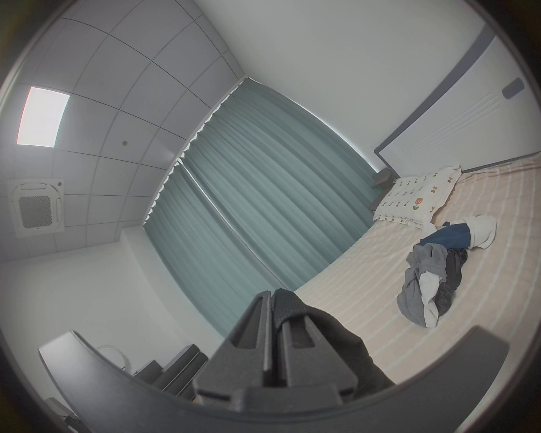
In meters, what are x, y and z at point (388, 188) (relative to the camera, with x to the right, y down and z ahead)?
(1.208, -0.291, 1.226)

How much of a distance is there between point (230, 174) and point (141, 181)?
4.906 ft

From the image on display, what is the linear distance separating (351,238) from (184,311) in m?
2.738

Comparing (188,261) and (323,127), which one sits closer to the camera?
(323,127)

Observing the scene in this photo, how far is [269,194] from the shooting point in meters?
1.707

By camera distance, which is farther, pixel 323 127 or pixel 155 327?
pixel 155 327

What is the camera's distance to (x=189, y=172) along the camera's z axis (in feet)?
6.605

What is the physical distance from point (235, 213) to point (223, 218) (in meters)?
0.205

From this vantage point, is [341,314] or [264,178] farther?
[264,178]

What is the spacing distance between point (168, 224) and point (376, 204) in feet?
9.799

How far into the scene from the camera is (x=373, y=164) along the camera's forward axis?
1301 mm

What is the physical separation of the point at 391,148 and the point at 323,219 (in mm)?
960

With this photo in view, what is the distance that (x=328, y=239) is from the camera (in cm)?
156.2

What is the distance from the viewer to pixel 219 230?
1.918 meters

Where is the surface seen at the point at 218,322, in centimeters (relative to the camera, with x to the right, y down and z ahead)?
(-87.4, 179.2, 206.7)

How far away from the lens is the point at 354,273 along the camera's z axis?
0.817 m

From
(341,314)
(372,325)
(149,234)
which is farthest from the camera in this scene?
(149,234)

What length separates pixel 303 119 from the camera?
154.6 centimetres

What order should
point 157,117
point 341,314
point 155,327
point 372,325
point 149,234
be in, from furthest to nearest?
point 149,234 → point 155,327 → point 157,117 → point 341,314 → point 372,325

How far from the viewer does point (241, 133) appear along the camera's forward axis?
1.757 metres

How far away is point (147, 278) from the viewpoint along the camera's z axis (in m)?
1.867

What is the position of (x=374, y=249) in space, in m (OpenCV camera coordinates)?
(0.689, 0.216, 0.820)

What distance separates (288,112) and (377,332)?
211.6 cm
